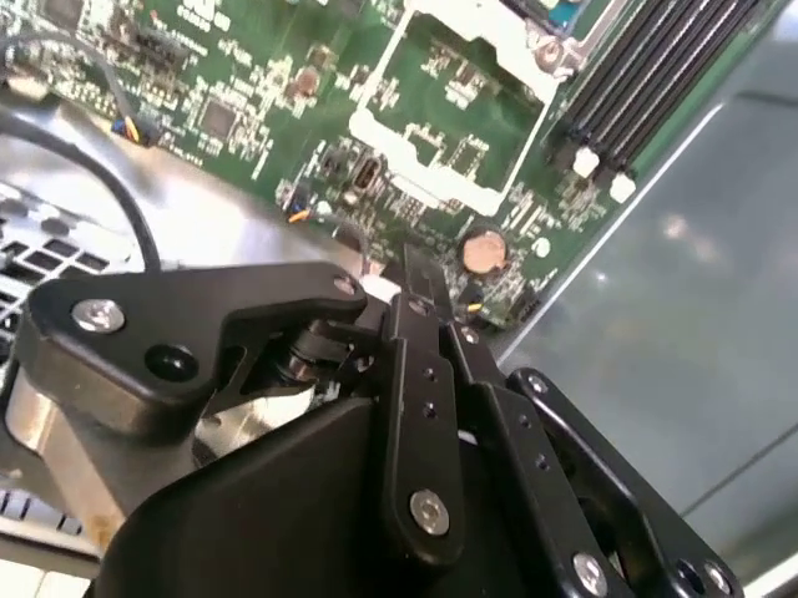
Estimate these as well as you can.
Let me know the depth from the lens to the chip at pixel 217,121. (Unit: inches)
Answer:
It's 7.5 in away.
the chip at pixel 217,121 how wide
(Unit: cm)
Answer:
Maybe 1.1 cm.
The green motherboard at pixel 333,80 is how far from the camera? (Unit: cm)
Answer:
Roughly 18.6 cm.
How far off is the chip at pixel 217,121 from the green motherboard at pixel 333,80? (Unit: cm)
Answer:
I get 4.8 cm.
